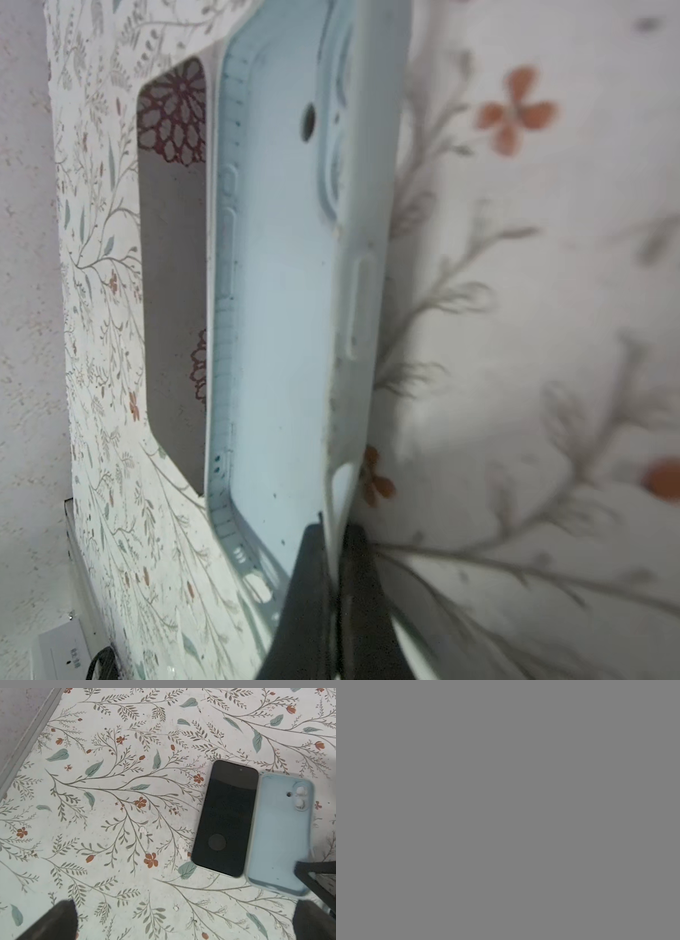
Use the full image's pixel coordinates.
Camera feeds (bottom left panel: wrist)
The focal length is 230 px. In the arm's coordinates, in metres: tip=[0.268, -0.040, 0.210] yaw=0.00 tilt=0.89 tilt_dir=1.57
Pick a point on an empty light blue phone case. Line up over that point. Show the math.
Empty light blue phone case: pixel (279, 833)
Going straight down, the gripper lands at: (189, 898)
Gap right in the image ≈ 0.121 m
Gap up in the image ≈ 0.073 m
Image right, in the arm's axes = (cos(yaw), sin(yaw)) = (cos(0.00), sin(0.00)) = (1.000, 0.000)
Image up, in the arm's axes = (-sin(yaw), cos(yaw)) = (0.000, 1.000)
Move = gap right · image right + gap up · image up = 0.121 · (1.000, 0.000) + 0.073 · (0.000, 1.000) = (0.121, 0.073) m
Goal = tip + move = (0.268, -0.040) + (0.121, 0.073) = (0.389, 0.033) m
Distance to move = √(0.121² + 0.073²) = 0.141 m
Lined up before the move (within 0.02 m)? 0.141 ≥ 0.02, so no
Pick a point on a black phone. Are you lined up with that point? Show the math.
Black phone: pixel (225, 818)
Going straight down, the gripper lands at: (189, 898)
Gap right in the image ≈ 0.050 m
Gap up in the image ≈ 0.092 m
Image right, in the arm's axes = (cos(yaw), sin(yaw)) = (cos(0.00), sin(0.00)) = (1.000, 0.000)
Image up, in the arm's axes = (-sin(yaw), cos(yaw)) = (0.000, 1.000)
Move = gap right · image right + gap up · image up = 0.050 · (1.000, 0.000) + 0.092 · (0.000, 1.000) = (0.050, 0.092) m
Goal = tip + move = (0.268, -0.040) + (0.050, 0.092) = (0.318, 0.052) m
Distance to move = √(0.050² + 0.092²) = 0.105 m
Lined up (within 0.02 m)? 0.105 ≥ 0.02, so no
